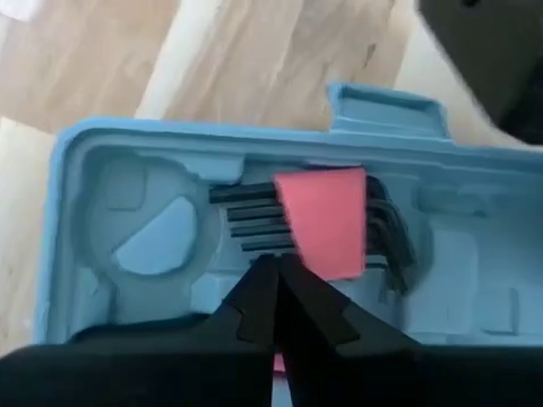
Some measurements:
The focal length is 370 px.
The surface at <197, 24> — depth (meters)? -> 0.133
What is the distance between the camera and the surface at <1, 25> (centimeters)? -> 12.2
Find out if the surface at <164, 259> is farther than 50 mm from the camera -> yes
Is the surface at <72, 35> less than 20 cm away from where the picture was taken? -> yes
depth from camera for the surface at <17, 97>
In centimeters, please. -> 12.1
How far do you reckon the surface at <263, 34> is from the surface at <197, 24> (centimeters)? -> 2.5
